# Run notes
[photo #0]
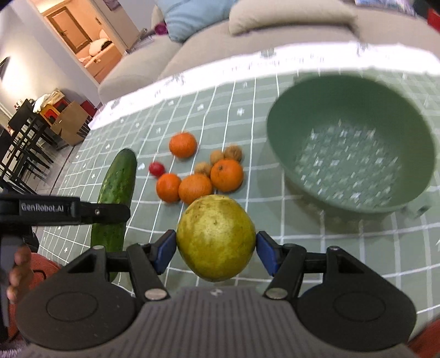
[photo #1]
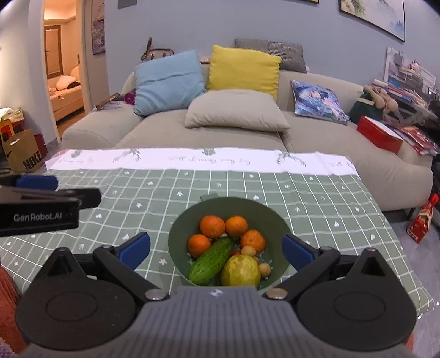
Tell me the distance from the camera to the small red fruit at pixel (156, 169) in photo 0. It's roughly 13.3 inches from the lens.
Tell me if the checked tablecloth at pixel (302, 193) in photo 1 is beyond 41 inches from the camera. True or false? False
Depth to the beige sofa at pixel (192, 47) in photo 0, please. About 26.7 inches from the camera.
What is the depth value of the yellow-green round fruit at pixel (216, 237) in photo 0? That's 4.5 inches.
